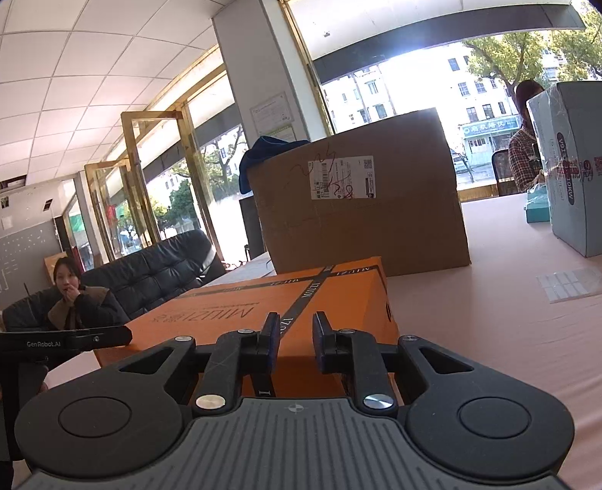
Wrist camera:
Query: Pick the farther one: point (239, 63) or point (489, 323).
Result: point (239, 63)
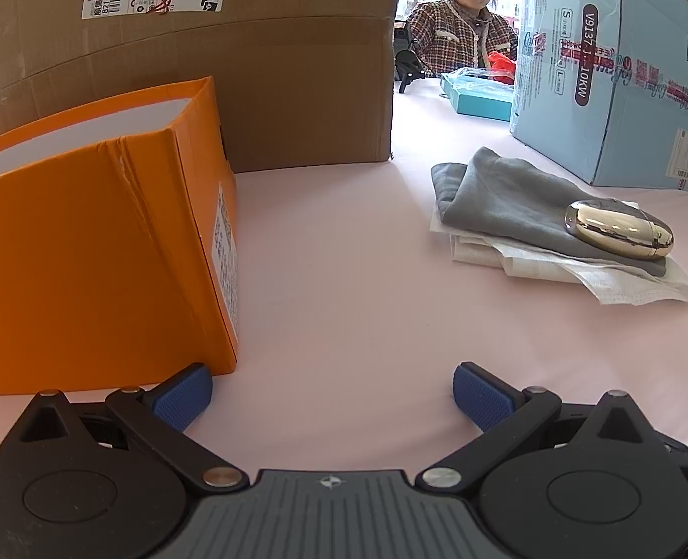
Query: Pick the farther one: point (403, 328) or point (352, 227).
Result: point (352, 227)
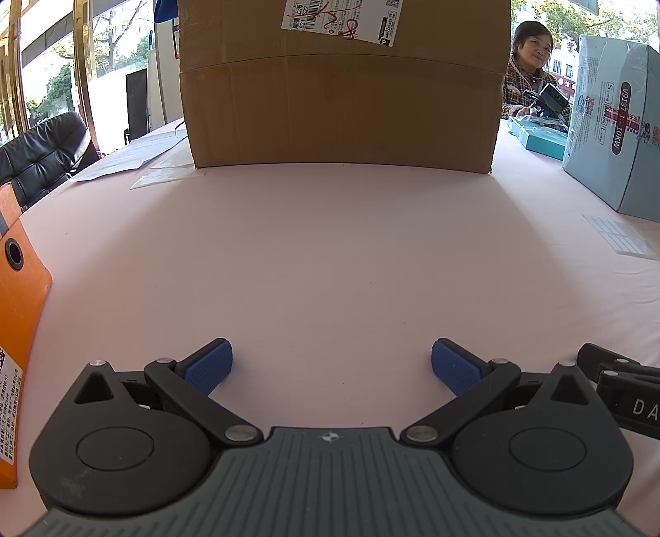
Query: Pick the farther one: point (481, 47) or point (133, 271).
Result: point (481, 47)
